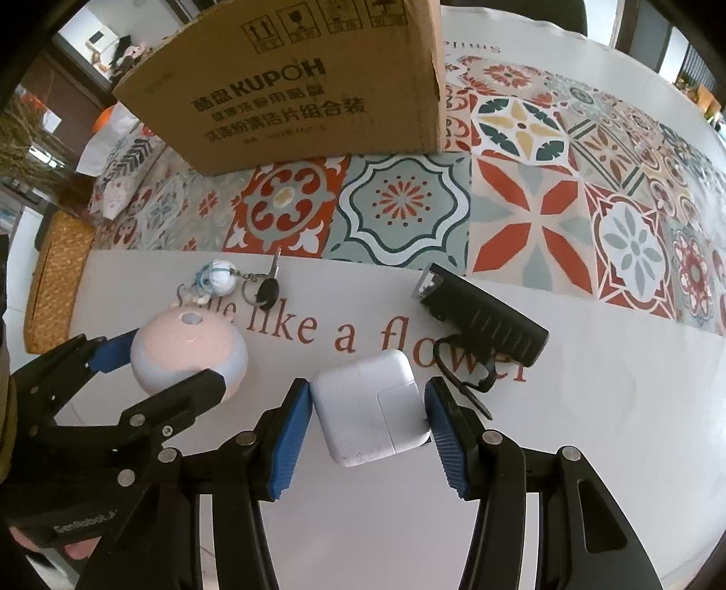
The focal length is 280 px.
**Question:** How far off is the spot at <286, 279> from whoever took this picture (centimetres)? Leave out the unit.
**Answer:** 18.1

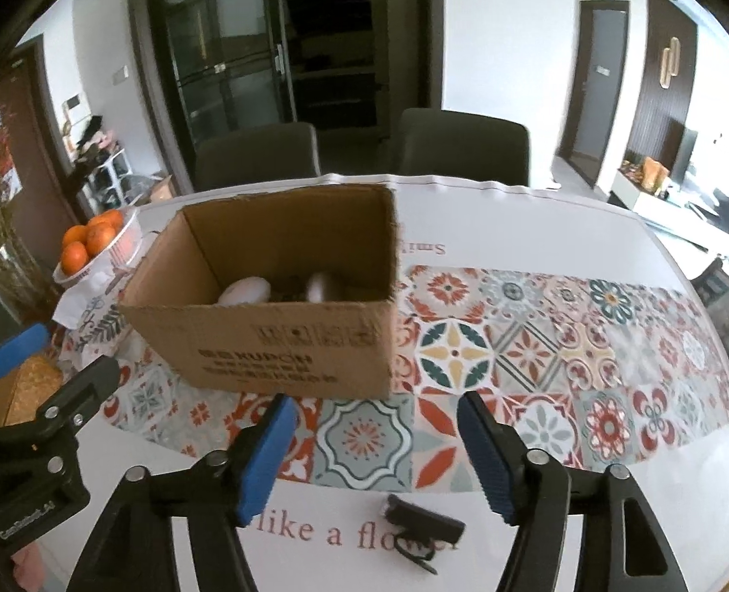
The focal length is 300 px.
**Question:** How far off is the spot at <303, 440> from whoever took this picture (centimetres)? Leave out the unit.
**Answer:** 26.0

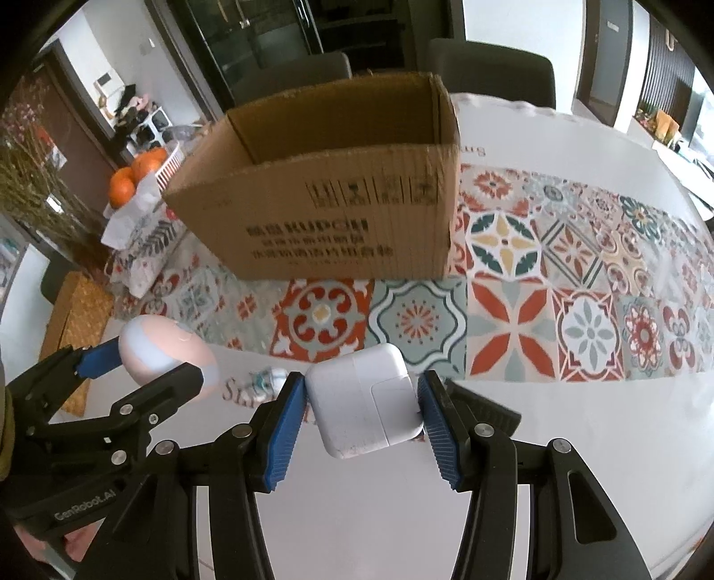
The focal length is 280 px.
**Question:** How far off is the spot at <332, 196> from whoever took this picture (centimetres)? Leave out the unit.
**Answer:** 16.7

